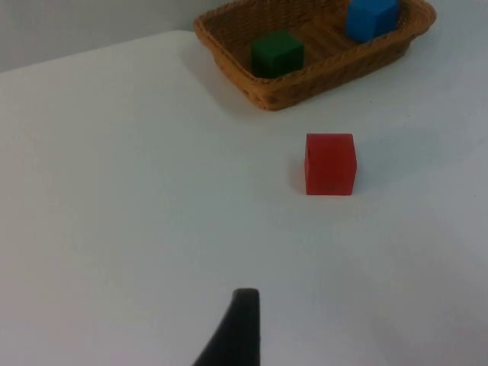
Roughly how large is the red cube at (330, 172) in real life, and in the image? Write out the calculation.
True size: about 6.5 cm
Endpoints: (330, 134), (330, 194)
Size in pixels = 194 - 134 = 60 px
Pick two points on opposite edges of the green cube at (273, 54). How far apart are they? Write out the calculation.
True size: about 6.6 cm
Endpoints: (252, 54), (303, 54)
Size in pixels = 303 - 252 = 51 px
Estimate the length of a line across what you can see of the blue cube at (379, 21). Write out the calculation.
True size: about 7.0 cm
Endpoints: (346, 21), (397, 21)
Size in pixels = 397 - 346 = 51 px
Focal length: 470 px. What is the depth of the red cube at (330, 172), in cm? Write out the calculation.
Distance = focal length * true size / size in pixels = 470 * 6.5 / 60 = 50.9 cm
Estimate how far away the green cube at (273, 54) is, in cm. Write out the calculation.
Distance = focal length * true size / size in pixels = 470 * 6.6 / 51 = 60.8 cm
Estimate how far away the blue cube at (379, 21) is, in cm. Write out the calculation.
Distance = focal length * true size / size in pixels = 470 * 7.0 / 51 = 64.5 cm
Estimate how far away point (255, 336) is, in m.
0.09
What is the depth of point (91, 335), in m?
0.41
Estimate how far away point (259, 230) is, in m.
0.48
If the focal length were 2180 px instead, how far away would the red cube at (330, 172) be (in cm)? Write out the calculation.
Distance = focal length * true size / size in pixels = 2180 * 6.5 / 60 = 236.2 cm
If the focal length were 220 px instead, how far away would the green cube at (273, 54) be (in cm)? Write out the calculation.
Distance = focal length * true size / size in pixels = 220 * 6.6 / 51 = 28.5 cm
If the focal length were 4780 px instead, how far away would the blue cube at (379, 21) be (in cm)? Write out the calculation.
Distance = focal length * true size / size in pixels = 4780 * 7.0 / 51 = 656.1 cm
